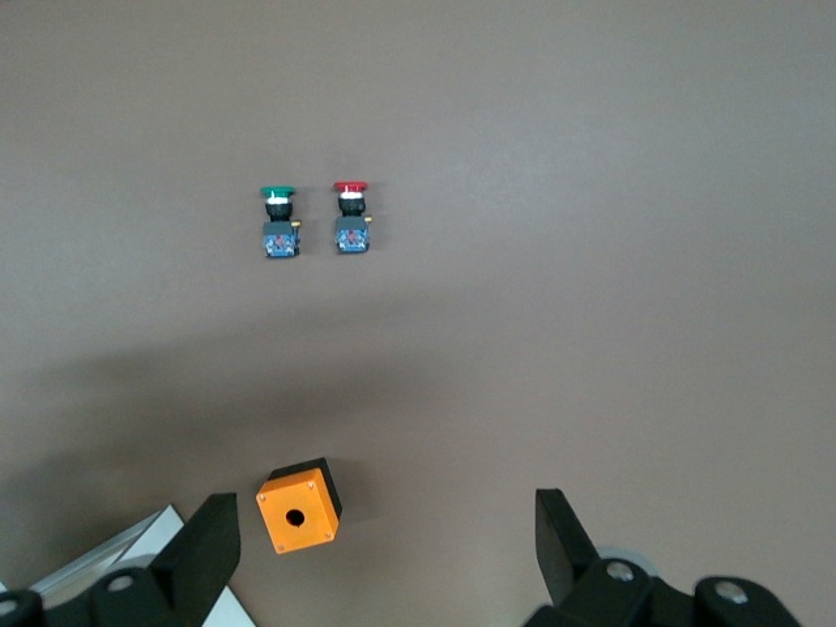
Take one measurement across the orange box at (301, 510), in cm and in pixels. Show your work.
Actual span ≈ 10.0 cm
Endpoints: (286, 466), (313, 545)
Span in the image = √((313 - 286)² + (545 - 466)²) = 83 px
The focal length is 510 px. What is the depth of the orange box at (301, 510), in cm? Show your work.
Distance from the camera = focal length × actual span / span in the image = 510 × 10.0 / 83 = 61.4 cm
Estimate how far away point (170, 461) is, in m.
0.639
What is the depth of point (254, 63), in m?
0.558
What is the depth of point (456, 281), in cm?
59.7
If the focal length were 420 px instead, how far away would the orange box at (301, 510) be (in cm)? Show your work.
Distance from the camera = focal length × actual span / span in the image = 420 × 10.0 / 83 = 50.6 cm
